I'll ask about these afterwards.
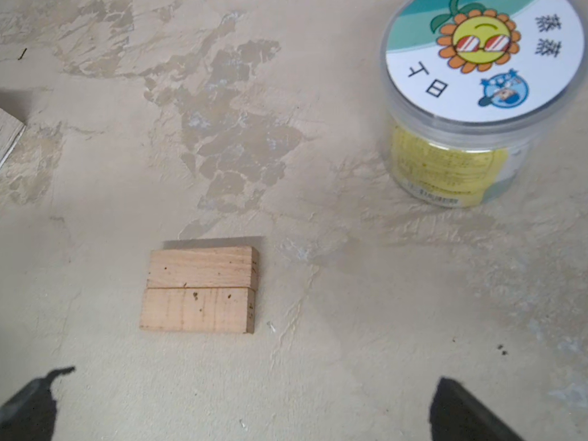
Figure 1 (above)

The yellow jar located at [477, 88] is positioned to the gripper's right.
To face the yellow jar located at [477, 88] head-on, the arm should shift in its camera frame up.
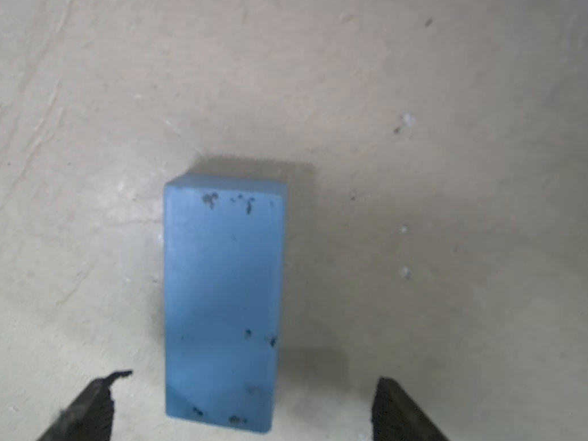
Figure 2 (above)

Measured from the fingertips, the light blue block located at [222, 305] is 1.0 in away.
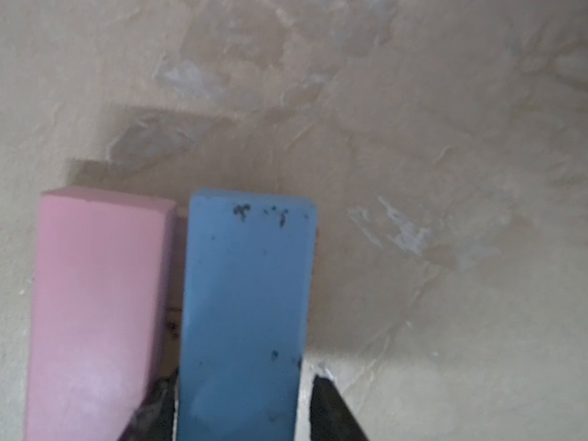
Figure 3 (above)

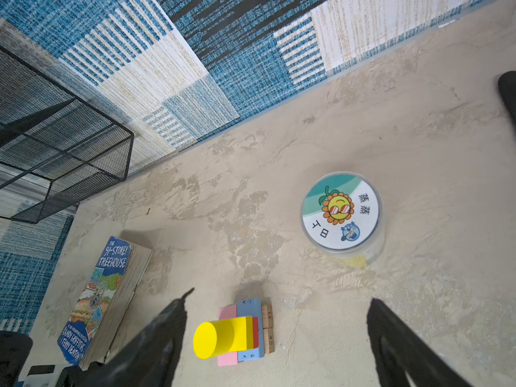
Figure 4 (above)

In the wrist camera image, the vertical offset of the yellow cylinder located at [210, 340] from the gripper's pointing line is 5.3 in down.
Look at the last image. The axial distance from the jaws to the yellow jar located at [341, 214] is 4.8 in.
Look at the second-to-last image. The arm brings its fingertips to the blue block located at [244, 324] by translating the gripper 0.1 in to the right, 0.8 in up and 0.2 in forward.
